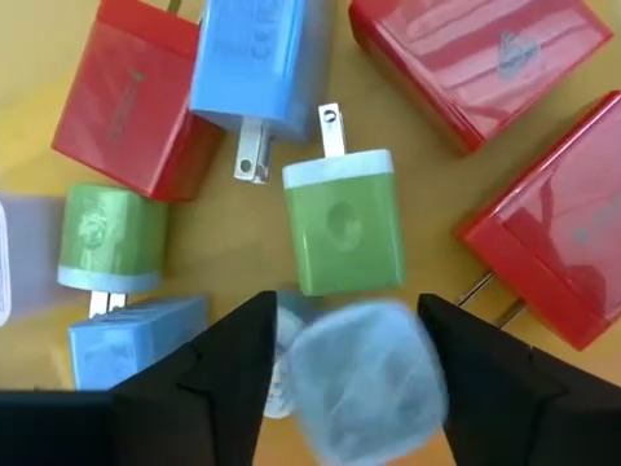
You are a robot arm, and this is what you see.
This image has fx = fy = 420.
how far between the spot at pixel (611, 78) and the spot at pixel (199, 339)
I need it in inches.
6 inches.
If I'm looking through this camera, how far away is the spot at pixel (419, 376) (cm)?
9 centimeters.
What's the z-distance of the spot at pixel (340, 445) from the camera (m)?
0.09 meters.
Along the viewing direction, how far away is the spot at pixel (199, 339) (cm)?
8 centimeters.
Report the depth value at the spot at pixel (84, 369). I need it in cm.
12 centimeters.
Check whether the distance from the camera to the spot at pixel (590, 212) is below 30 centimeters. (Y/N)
Y.
